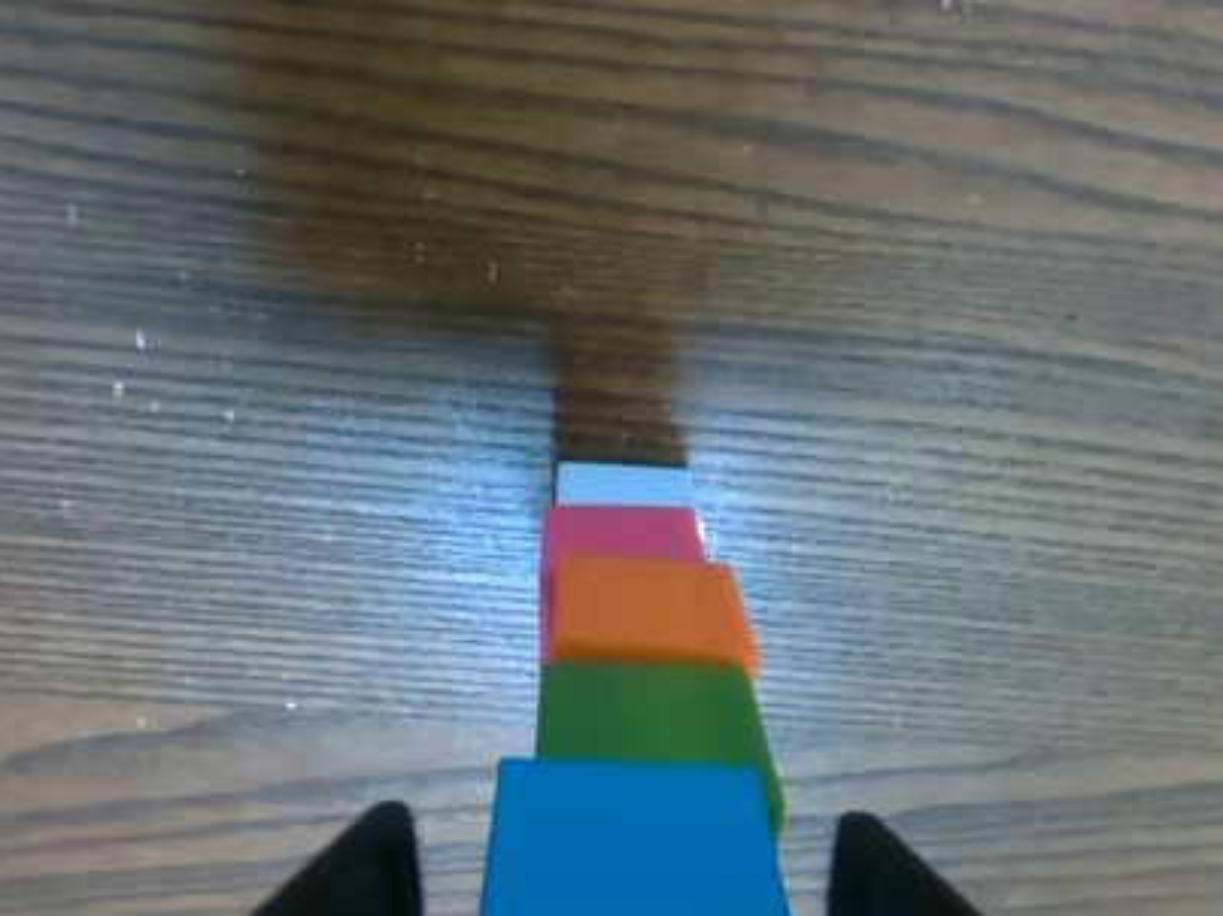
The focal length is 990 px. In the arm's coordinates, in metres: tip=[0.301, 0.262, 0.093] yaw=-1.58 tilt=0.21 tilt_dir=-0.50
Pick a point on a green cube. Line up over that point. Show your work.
Green cube: pixel (626, 711)
Going straight down, the gripper lands at: (627, 850)
Offset right in the picture: about 0.001 m
Offset up in the picture: about 0.005 m
Picture right, in the arm's axes = (cos(yaw), sin(yaw)) = (cos(-1.58), sin(-1.58)) = (-0.009, -1.000)
Picture up, in the arm's axes = (-sin(yaw), cos(yaw)) = (1.000, -0.009)
Move = offset right * picture right + offset up * picture up = 0.001 * (-0.009, -1.000) + 0.005 * (1.000, -0.009) = (0.005, -0.001) m
New position = tip + move = (0.301, 0.262) + (0.005, -0.001) = (0.306, 0.261) m
Distance to move = sqrt(0.005^2 + (-0.001)^2) = 0.005 m
Lined up before moving (within 0.02 m)? 0.005 < 0.02, so yes
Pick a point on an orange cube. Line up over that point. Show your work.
Orange cube: pixel (644, 608)
Going straight down, the gripper lands at: (627, 850)
Offset right in the picture: about 0.004 m
Offset up in the picture: about 0.008 m
Picture right, in the arm's axes = (cos(yaw), sin(yaw)) = (cos(-1.58), sin(-1.58)) = (-0.009, -1.000)
Picture up, in the arm's axes = (-sin(yaw), cos(yaw)) = (1.000, -0.009)
Move = offset right * picture right + offset up * picture up = 0.004 * (-0.009, -1.000) + 0.008 * (1.000, -0.009) = (0.008, -0.004) m
New position = tip + move = (0.301, 0.262) + (0.008, -0.004) = (0.309, 0.258) m
Distance to move = sqrt(0.008^2 + (-0.004)^2) = 0.009 m
Lined up before moving (within 0.02 m)? 0.009 < 0.02, so yes
